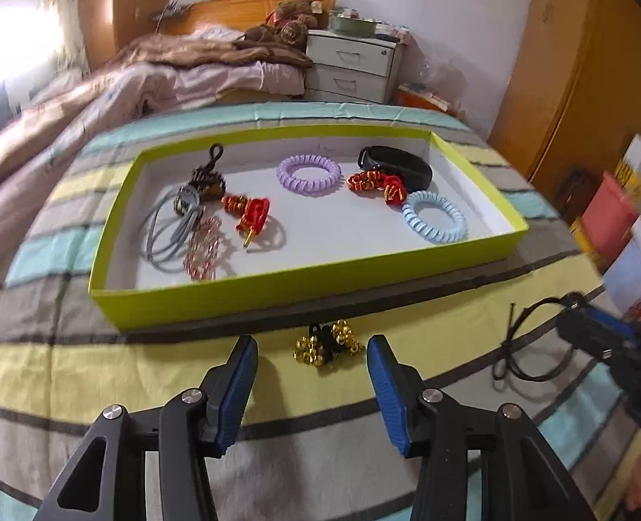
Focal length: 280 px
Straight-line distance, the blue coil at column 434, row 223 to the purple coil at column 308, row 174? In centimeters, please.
10.9cm
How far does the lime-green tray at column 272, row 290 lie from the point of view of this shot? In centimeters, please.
12.8cm
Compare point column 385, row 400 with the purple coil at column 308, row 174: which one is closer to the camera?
point column 385, row 400
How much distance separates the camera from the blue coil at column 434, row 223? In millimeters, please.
201mm
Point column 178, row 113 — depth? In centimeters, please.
30.2cm
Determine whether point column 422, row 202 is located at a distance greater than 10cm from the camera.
yes
